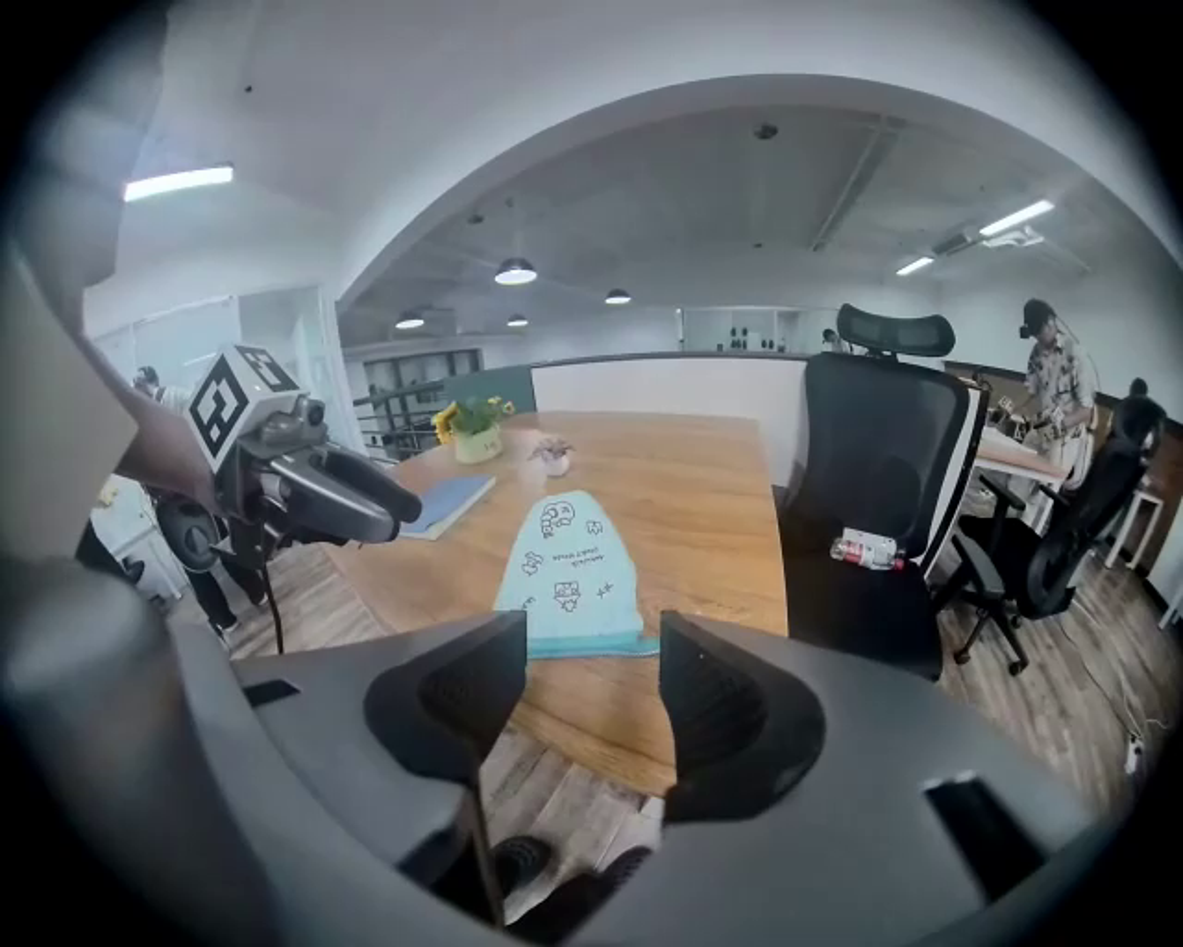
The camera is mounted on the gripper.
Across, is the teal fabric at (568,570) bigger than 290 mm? no
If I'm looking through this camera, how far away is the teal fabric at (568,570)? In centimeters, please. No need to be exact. 26 cm
